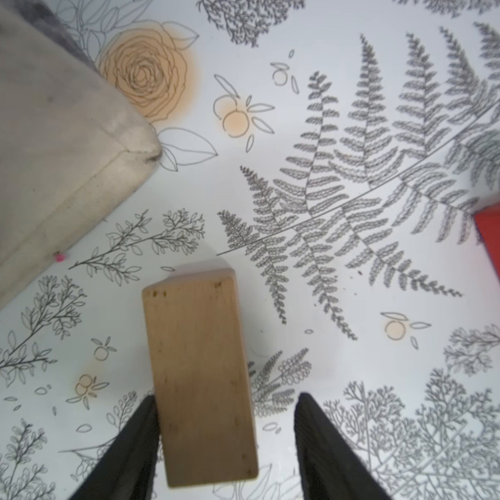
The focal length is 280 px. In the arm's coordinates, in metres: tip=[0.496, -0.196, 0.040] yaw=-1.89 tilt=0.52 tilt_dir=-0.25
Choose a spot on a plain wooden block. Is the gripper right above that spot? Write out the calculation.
Plain wooden block: pixel (201, 377)
Spot straight below the gripper: (223, 406)
Gap right in the image: about -0.007 m
Gap up in the image: about 0.014 m
Image right, in the arm's axes = (cos(yaw), sin(yaw)) = (cos(-1.89), sin(-1.89)) = (-0.314, -0.949)
Image up, in the arm's axes = (-sin(yaw), cos(yaw)) = (0.949, -0.314)
Move = gap right * image right + gap up * image up = -0.007 * (-0.314, -0.949) + 0.014 * (0.949, -0.314) = (0.015, 0.002) m
Goal = tip + move = (0.496, -0.196) + (0.015, 0.002) = (0.511, -0.194) m
Distance to move = sqrt(0.015^2 + 0.002^2) = 0.015 m
Lined up (within 0.02 m)? 0.015 < 0.02, so yes
